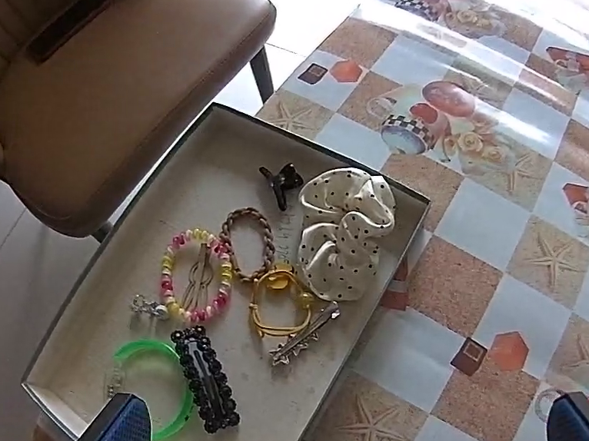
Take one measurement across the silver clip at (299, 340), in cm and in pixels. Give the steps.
Physical size ≈ 6.5 cm
Opposite edges: (271, 364), (339, 306)
Size in pixels = √((339 - 271)² + (364 - 306)²) = 89 px
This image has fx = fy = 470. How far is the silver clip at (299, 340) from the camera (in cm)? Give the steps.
Distance from the camera = focal length · physical size / size in pixels = 470 · 6.5 / 89 = 34.3 cm
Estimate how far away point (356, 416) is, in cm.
33.4
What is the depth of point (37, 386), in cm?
31.9
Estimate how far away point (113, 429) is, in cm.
9.4
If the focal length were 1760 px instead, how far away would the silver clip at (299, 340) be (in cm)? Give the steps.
Distance from the camera = focal length · physical size / size in pixels = 1760 · 6.5 / 89 = 128.5 cm
